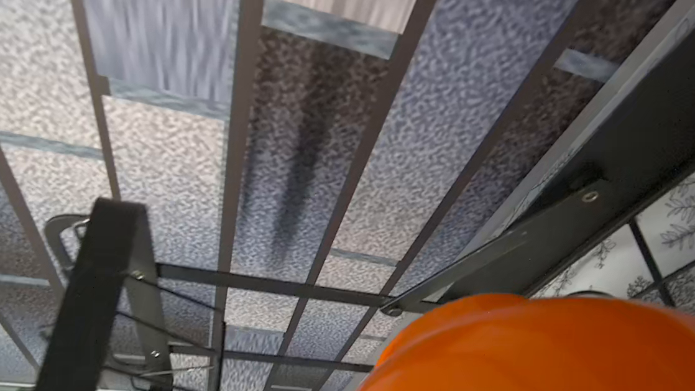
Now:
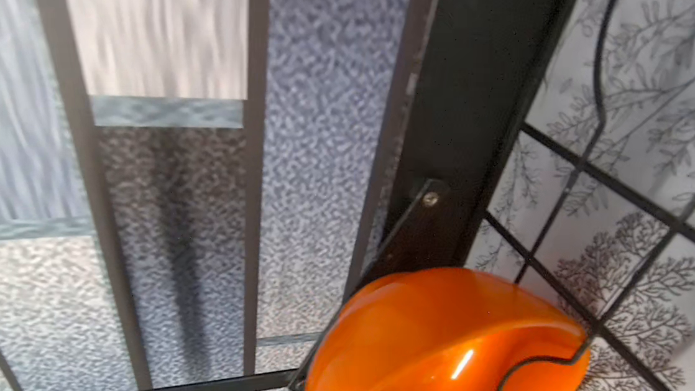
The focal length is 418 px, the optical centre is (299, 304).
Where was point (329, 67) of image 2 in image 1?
[490, 22]
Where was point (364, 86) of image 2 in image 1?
[516, 49]
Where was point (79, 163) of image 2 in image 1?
[236, 55]
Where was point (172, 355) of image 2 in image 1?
[255, 241]
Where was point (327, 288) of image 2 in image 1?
[408, 223]
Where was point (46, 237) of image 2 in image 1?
[187, 112]
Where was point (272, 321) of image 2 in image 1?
[350, 237]
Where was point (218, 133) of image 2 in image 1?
[365, 59]
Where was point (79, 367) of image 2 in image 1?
[178, 228]
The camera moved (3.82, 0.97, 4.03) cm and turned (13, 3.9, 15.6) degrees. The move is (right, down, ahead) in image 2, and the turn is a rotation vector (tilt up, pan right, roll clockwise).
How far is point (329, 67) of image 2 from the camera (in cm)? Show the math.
Match in image 1: (490, 22)
Lens distortion: small, but non-square pixels can throw off triangulation
Depth ≈ 23.1 cm
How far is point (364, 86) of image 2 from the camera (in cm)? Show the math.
Match in image 1: (516, 49)
Lens distortion: small, but non-square pixels can throw off triangulation
Depth ≈ 24.2 cm
